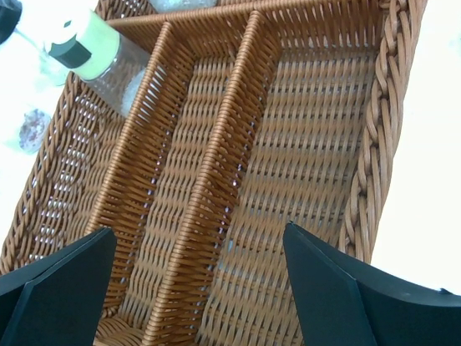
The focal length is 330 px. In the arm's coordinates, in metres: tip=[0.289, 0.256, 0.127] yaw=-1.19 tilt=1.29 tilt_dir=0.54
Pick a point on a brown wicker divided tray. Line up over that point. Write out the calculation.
Brown wicker divided tray: at (262, 124)
Where the gripper would land: (272, 262)
Error right in the image ~ 0.004 m
Error up in the image ~ 0.107 m
Image right, in the arm's axes = (cos(yaw), sin(yaw)) = (cos(-1.19), sin(-1.19)) = (0.372, -0.928)
Image up, in the arm's axes = (-sin(yaw), cos(yaw)) = (0.928, 0.372)
Move = error right * image right + error up * image up = 0.004 * (0.372, -0.928) + 0.107 * (0.928, 0.372) = (0.101, 0.036) m
New position = tip + move = (0.289, 0.256) + (0.101, 0.036) = (0.390, 0.292) m
Distance to move = sqrt(0.101**2 + 0.036**2) = 0.107 m
Lined up to begin with (within 0.02 m)? 0.107 >= 0.02, so no
